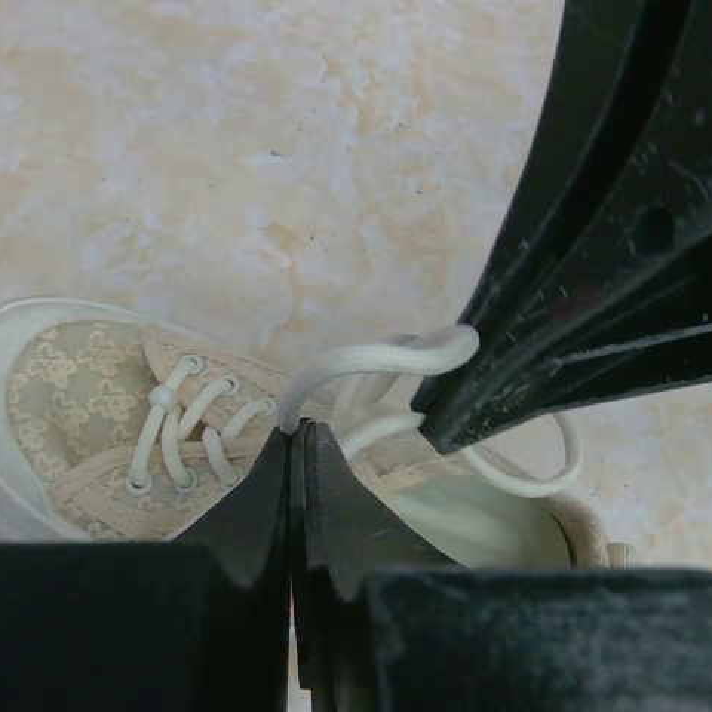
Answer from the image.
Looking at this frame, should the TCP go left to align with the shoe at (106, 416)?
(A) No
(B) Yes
B
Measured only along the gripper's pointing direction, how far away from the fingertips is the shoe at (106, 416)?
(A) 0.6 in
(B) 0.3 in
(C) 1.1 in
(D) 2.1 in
D
